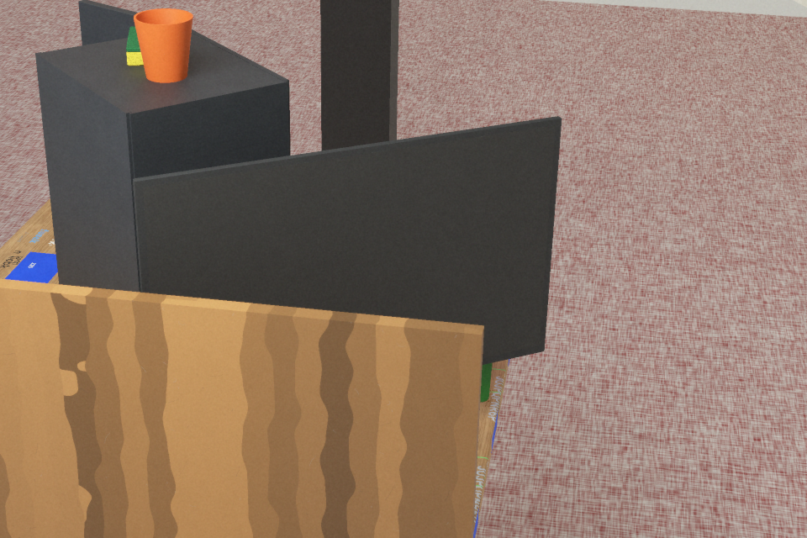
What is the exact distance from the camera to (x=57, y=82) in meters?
1.830

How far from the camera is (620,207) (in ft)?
14.133

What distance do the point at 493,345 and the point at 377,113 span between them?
2.248 metres

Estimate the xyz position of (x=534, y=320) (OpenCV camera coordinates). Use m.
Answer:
(0.178, 0.070, 1.881)

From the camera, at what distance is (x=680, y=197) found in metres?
4.388

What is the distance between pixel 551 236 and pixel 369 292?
0.872 feet

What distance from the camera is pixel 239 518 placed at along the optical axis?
62.21 inches

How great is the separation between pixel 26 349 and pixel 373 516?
16.86 inches

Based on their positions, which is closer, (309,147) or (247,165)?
(247,165)

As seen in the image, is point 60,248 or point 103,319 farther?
point 60,248

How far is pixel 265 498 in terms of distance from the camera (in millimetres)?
1562

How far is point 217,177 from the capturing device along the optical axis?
158.9 cm

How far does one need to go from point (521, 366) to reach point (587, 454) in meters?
0.397

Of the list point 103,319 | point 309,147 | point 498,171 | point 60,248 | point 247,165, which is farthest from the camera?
point 309,147

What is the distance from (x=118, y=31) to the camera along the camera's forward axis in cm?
207.8

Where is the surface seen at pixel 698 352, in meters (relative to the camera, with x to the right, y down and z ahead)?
(0.747, 0.212, 3.498)

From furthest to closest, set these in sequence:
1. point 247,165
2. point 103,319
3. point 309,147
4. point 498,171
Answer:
point 309,147 → point 498,171 → point 247,165 → point 103,319

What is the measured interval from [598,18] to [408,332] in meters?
4.963

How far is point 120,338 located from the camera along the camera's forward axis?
1.499 m

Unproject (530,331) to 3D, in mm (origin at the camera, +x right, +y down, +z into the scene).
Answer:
(174, 86, 1886)

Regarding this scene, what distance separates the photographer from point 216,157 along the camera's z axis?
1766 millimetres

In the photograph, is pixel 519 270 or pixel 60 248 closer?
pixel 519 270

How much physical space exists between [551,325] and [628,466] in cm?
64.9
